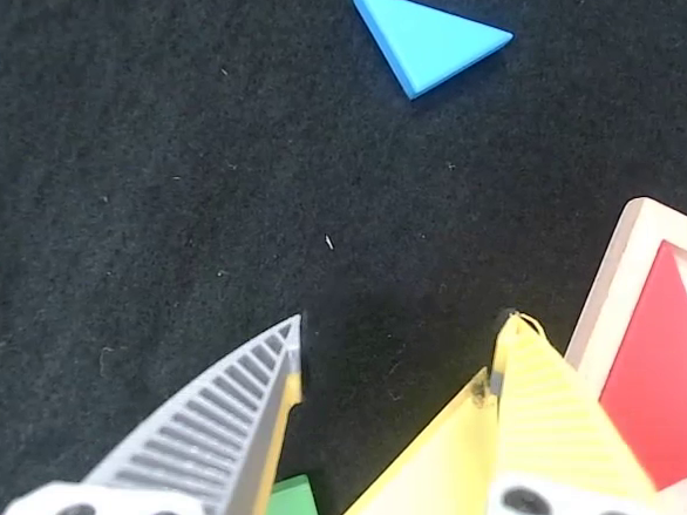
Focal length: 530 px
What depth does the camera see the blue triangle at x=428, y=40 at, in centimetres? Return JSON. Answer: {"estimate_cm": 14.9}
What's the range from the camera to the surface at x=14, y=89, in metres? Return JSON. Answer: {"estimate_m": 0.142}
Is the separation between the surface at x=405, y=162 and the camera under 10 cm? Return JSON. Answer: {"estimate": false}
